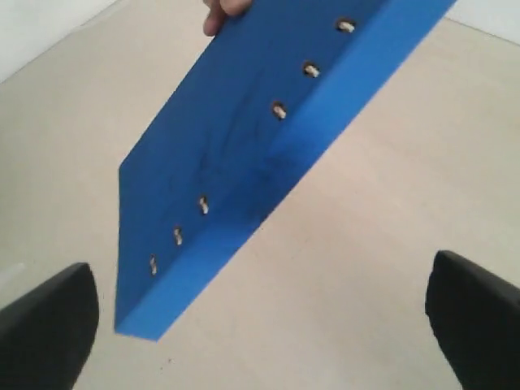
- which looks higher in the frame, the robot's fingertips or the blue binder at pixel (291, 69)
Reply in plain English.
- The blue binder at pixel (291, 69) is higher in the frame.
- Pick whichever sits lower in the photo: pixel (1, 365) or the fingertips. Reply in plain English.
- Pixel (1, 365) is lower in the photo.
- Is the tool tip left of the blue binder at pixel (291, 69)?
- yep
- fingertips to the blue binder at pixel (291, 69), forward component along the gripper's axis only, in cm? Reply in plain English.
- Looking down the gripper's axis, the fingertips are behind the blue binder at pixel (291, 69) by 4.8 cm.
